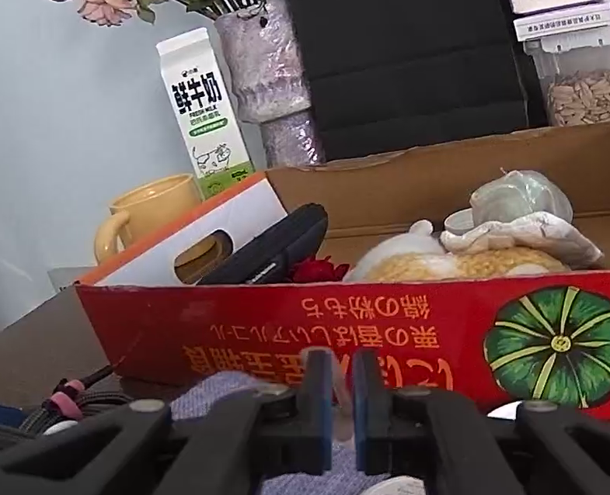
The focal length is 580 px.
The spot at pixel <135, 429> appears at a camera distance of 0.08 m.
The spot at pixel <165, 324> appears at a camera distance of 0.31 m.
The spot at pixel <214, 53> appears at a camera distance of 0.71 m.
